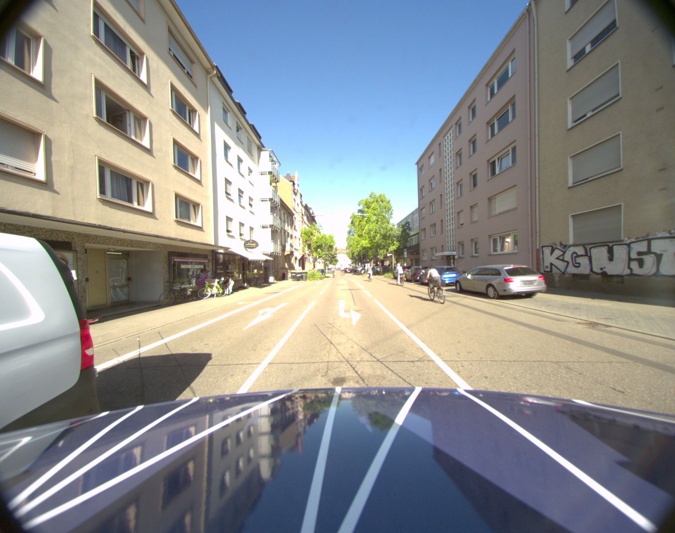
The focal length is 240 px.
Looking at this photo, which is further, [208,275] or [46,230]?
[208,275]

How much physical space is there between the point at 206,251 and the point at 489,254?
63.7ft

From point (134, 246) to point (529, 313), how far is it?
49.1 ft

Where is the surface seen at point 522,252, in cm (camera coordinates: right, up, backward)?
(1097, 98, -1419)

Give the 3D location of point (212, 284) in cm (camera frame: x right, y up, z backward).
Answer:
(-748, -93, -1404)

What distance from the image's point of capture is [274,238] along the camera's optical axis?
27.5 m

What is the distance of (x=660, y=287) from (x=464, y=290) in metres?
6.28

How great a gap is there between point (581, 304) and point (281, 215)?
31.3m

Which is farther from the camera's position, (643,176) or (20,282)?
(643,176)

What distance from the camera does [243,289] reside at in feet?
63.8

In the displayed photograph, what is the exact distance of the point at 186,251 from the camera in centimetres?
1266

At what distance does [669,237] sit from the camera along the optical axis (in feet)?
25.8

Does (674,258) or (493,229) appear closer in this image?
(674,258)

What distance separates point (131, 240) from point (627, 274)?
61.2 feet

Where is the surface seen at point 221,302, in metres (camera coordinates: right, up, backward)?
(-6.38, -1.79, -12.86)

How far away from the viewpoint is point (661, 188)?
26.4 feet

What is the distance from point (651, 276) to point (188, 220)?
20511 mm

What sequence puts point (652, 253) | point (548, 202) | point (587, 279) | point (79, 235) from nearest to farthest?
point (79, 235) → point (652, 253) → point (587, 279) → point (548, 202)

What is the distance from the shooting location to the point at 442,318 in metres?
7.55

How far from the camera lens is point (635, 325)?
19.9 feet

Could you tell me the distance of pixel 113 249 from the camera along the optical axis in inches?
340

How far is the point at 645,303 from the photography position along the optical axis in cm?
827

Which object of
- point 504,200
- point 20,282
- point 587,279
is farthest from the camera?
point 504,200
